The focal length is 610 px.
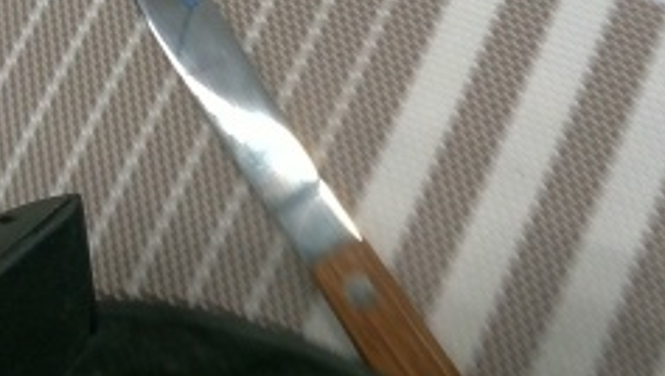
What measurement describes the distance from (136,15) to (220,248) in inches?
2.29

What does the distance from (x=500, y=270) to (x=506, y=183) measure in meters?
0.02

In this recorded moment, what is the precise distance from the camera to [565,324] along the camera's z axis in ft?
0.40

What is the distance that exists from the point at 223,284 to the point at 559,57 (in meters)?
0.09

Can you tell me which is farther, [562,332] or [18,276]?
[562,332]

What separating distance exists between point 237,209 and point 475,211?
51 mm

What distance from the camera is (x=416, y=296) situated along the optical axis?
12.6cm

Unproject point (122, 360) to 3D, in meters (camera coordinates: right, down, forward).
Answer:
(-0.037, 0.031, 0.109)

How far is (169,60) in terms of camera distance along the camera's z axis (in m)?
0.14

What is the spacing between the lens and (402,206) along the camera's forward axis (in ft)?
0.42

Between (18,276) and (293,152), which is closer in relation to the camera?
(18,276)

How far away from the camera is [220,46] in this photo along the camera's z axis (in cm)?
13.8

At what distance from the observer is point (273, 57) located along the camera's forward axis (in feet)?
0.45

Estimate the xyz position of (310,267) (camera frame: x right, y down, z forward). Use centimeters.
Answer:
(-0.5, 1.6, 12.6)

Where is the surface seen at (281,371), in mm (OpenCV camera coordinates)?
(-9, 31, 105)

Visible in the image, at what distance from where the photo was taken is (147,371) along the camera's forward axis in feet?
0.36

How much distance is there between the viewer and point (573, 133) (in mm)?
128

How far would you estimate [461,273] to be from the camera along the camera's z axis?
0.412ft

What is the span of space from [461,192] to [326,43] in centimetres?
4.4
